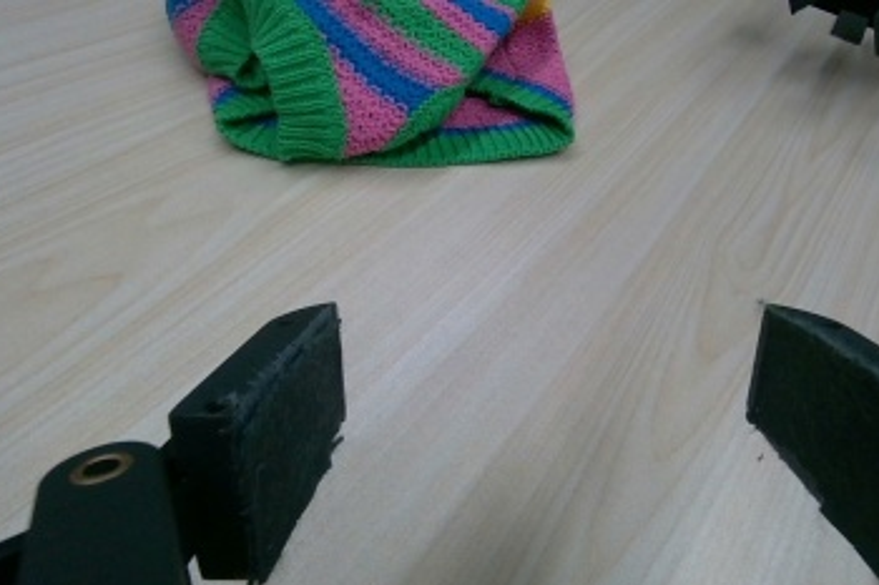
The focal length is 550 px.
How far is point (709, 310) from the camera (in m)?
0.199
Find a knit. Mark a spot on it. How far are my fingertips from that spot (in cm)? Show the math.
Where the fingertips would meet: pixel (546, 337), depth ≈ 11.4 cm
Knit: pixel (388, 81), depth ≈ 21.2 cm
Forward = object depth - fingertip depth = 21.2 - 11.4 = 9.8 cm
Right of the fingertips ≈ -5.3 cm
Down from the fingertips ≈ -9.3 cm
Distance = √(forward² + right² + down²) = √(9.8² + (-5.3)² + (-9.3)²) = 14.5 cm
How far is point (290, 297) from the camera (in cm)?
17.8
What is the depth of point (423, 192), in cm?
21.8
